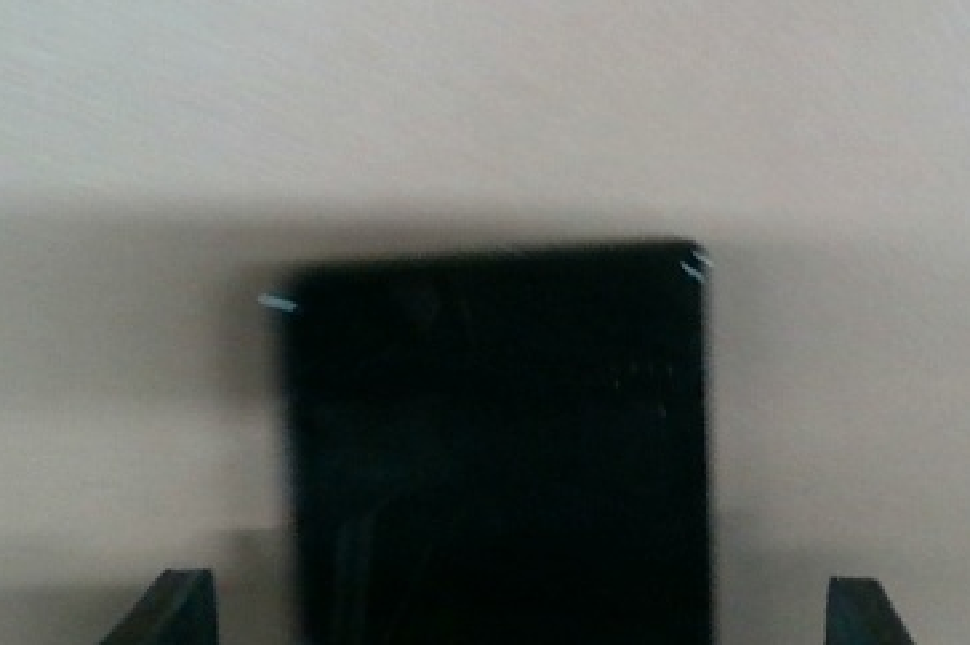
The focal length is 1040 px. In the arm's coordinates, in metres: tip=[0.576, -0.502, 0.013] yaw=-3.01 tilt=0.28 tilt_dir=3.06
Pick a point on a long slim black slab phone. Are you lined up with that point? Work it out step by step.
Long slim black slab phone: pixel (502, 531)
Where the gripper would land: (520, 590)
Offset right in the image ≈ -0.003 m
Offset up in the image ≈ 0.009 m
Image right, in the arm's axes = (cos(yaw), sin(yaw)) = (cos(-3.01), sin(-3.01)) = (-0.991, -0.131)
Image up, in the arm's axes = (-sin(yaw), cos(yaw)) = (0.131, -0.991)
Move = offset right × image right + offset up × image up = -0.003 × (-0.991, -0.131) + 0.009 × (0.131, -0.991) = (0.004, -0.009) m
Goal = tip + move = (0.576, -0.502) + (0.004, -0.009) = (0.580, -0.511) m
Length of the move = √(0.004² + (-0.009)²) = 0.010 m
Lined up (within 0.02 m)? 0.010 < 0.02, so yes
